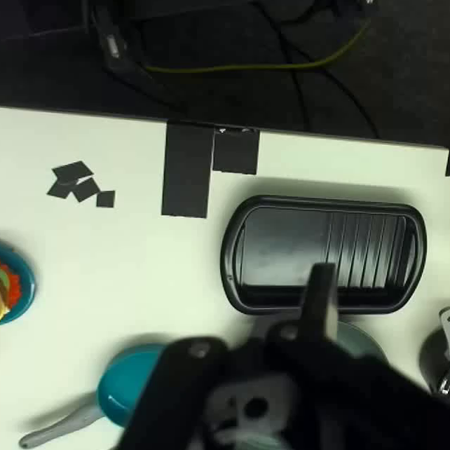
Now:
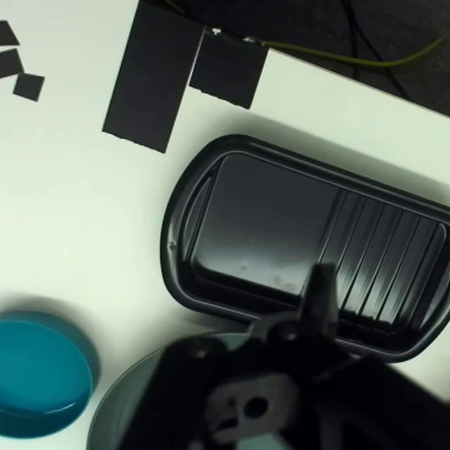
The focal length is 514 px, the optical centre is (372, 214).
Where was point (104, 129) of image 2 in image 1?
[163, 213]
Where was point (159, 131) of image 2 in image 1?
[199, 205]
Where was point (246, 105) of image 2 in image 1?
[253, 172]
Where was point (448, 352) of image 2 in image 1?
[425, 295]
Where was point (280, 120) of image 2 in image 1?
[279, 175]
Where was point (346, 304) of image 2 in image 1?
[350, 283]
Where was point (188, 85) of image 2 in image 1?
[212, 170]
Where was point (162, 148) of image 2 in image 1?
[204, 215]
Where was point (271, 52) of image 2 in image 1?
[262, 134]
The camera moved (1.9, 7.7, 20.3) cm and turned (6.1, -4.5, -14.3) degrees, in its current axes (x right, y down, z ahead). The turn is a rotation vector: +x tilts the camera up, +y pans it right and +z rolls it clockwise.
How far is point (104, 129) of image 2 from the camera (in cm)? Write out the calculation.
Same point in image 1: (163, 213)
Lens distortion: small
With the camera's turn undone = (163, 213) rotated by (-6.1, 4.5, 14.3) degrees = (208, 221)
Disparity in x = 208 - 104 = 104 px
Pixels from centre = 208 - 372 = -164 px
Depth = (focal length × move right - pixels from centre × move ahead) / disparity = (514 × 1.9 - (-164) × 20.3) / 104 = (976.6 - (-3329.2)) / 104 = 4305.8 / 104 = 41.4 cm
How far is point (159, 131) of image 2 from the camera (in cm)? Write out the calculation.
Same point in image 1: (199, 205)
Lens distortion: small
With the camera's turn undone = (199, 205) rotated by (-6.1, 4.5, 14.3) degrees = (243, 222)
Disparity in y = 222 - 131 = 91 px
Pixels from centre = 222 - 214 = 8 px
Depth = (focal length × move down - pixels from centre × move ahead) / disparity = (514 × 7.7 - 8 × 20.3) / 91 = (3957.8 - 162.4) / 91 = 3795.4 / 91 = 41.7 cm
